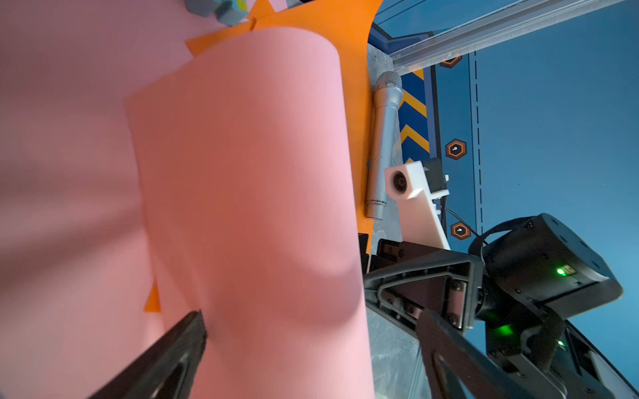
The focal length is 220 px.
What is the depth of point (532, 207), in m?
0.48
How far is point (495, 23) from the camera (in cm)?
43.0
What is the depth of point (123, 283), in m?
0.11
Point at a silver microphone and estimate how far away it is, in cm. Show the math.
Pixel: (389, 93)
Opposite edges: (369, 217), (392, 71)
Span in the image = sqrt((392 - 369)^2 + (217 - 71)^2) = 148 px
Actual span ≈ 22.7 cm
Depth = focal length * actual span / span in the image = 220 * 22.7 / 148 = 33.7 cm
